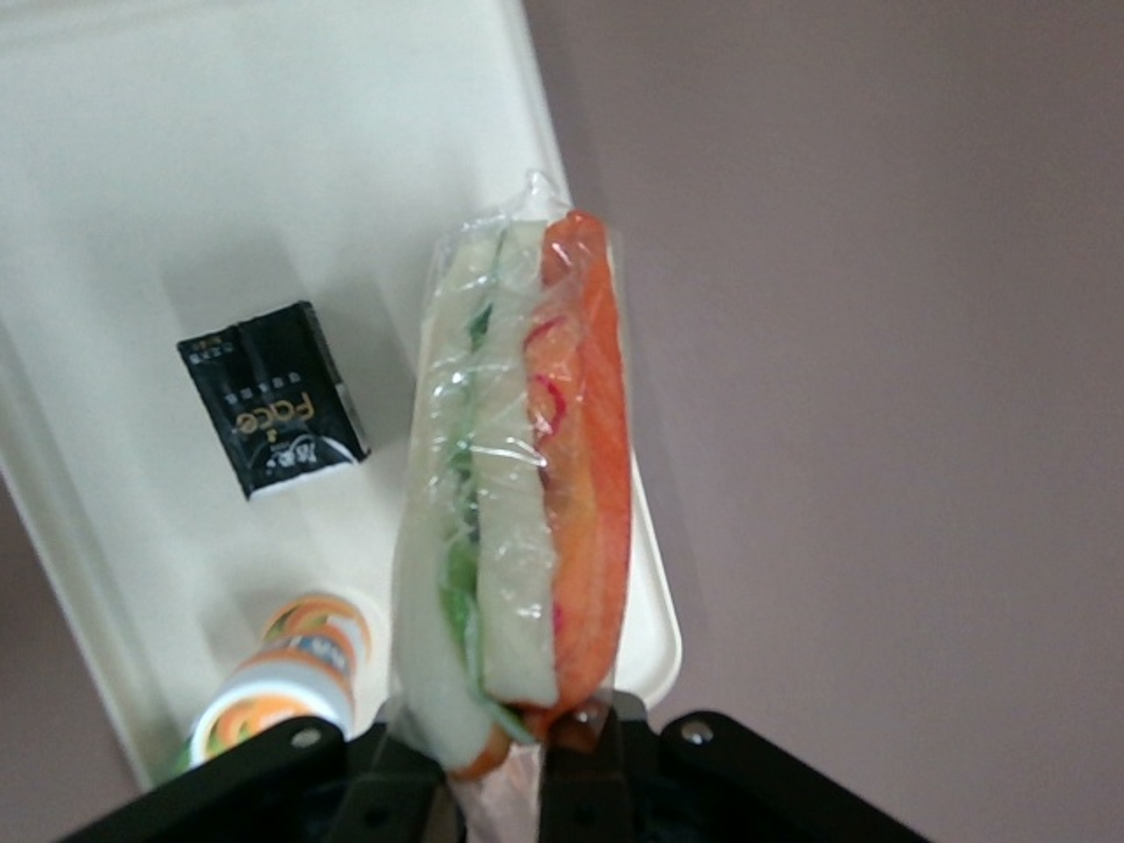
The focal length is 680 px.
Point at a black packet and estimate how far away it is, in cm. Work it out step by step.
Location: (273, 399)
Opposite edges: (243, 322), (308, 474)
Apparent size = sqrt((308 - 243)^2 + (474 - 322)^2) = 165 px
True size: about 6.7 cm
Distance = focal length * true size / apparent size = 680 * 6.7 / 165 = 27.6 cm
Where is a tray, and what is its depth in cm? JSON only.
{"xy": [211, 158], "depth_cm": 28.7}
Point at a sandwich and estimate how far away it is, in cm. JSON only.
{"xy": [520, 475], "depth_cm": 10.3}
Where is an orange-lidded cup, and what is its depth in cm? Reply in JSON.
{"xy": [283, 668], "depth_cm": 25.4}
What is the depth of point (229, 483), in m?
0.309
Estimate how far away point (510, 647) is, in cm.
9.6
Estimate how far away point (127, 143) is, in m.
0.282
